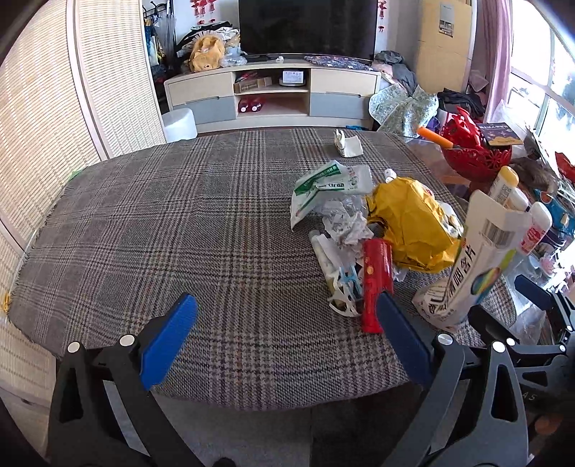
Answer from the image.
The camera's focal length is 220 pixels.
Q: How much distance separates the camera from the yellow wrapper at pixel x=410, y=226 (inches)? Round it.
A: About 8 inches
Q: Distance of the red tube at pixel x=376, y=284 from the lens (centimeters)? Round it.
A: About 19 centimeters
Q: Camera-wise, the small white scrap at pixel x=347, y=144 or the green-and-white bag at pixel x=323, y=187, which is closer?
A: The green-and-white bag
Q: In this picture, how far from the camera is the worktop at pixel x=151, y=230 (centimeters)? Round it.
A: About 29 centimeters
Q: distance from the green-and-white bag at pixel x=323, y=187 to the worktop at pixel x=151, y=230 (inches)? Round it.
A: About 10 inches
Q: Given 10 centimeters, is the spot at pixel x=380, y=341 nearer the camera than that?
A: No
